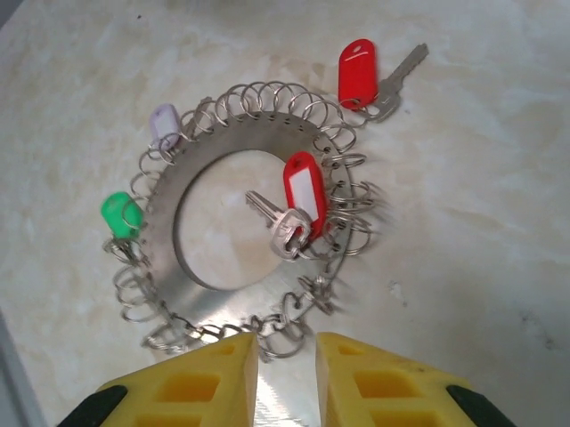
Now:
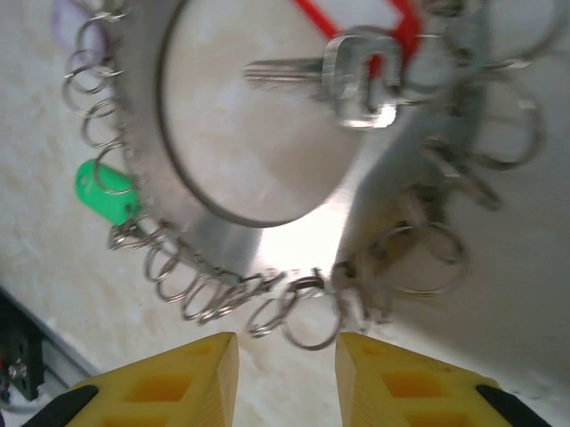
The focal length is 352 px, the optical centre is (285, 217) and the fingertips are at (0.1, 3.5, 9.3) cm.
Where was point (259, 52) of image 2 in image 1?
[258, 185]
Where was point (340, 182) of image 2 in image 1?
[269, 274]
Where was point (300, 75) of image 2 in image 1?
[269, 212]
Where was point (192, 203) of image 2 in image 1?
[171, 254]
